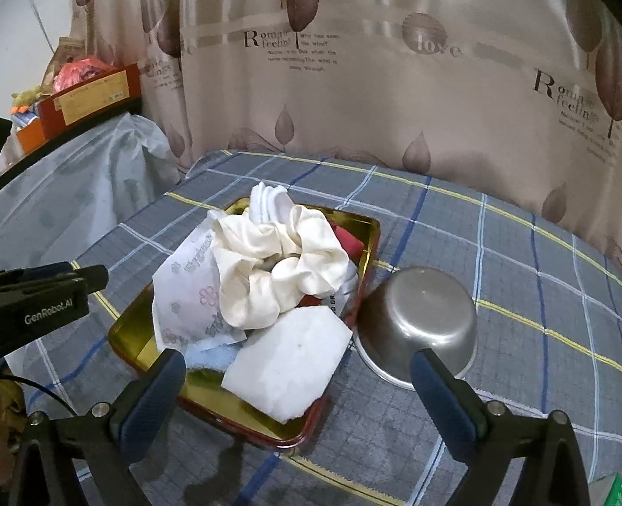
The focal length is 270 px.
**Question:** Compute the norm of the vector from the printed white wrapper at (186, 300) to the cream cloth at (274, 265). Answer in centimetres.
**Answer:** 7.2

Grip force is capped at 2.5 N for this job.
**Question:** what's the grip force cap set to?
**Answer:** It's capped at 2.5 N.

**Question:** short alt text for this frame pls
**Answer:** Robot gripper over a tray of soft items and a bowl

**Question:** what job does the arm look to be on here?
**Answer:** Looks like a tabletop pick-and-place or sorting job, though nothing is gripped yet.

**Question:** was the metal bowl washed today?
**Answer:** Can't tell from a photo when the bowl was last washed.

